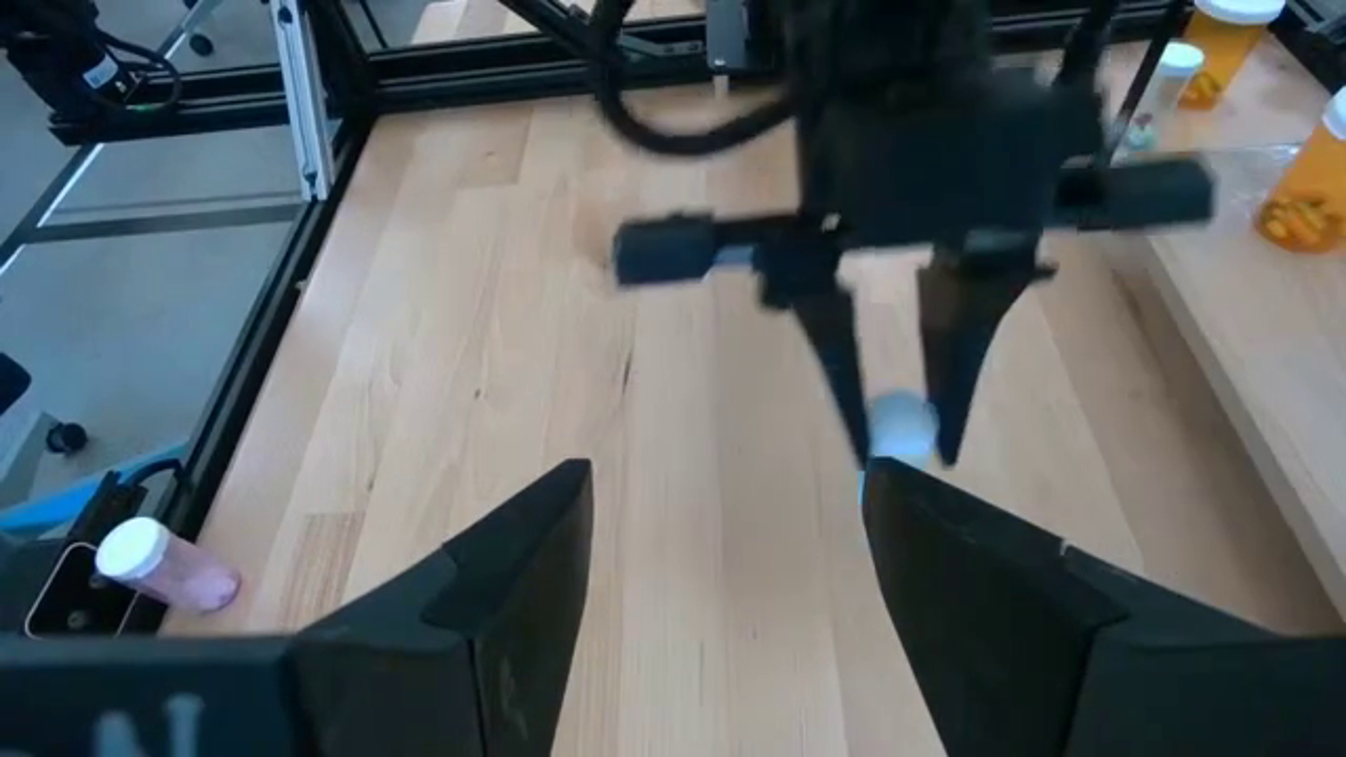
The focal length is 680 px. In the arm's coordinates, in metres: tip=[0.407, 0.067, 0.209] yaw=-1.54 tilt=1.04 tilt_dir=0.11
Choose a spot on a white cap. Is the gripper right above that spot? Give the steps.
White cap: at (133, 547)
Going straight down, the gripper lands at: (768, 738)
Offset right in the picture ~ -0.269 m
Offset up in the picture ~ 0.067 m
Picture right, in the arm's axes = (cos(yaw), sin(yaw)) = (cos(-1.54), sin(-1.54)) = (0.031, -1.000)
Picture up, in the arm's axes = (-sin(yaw), cos(yaw)) = (1.000, 0.031)
Move = offset right * picture right + offset up * picture up = -0.269 * (0.031, -1.000) + 0.067 * (1.000, 0.031) = (0.059, 0.271) m
Goal = tip + move = (0.407, 0.067) + (0.059, 0.271) = (0.466, 0.338) m
Distance to move = sqrt(0.059**2 + 0.271**2) = 0.277 m
Lined up (within 0.02 m)? 0.277 >= 0.02, so no
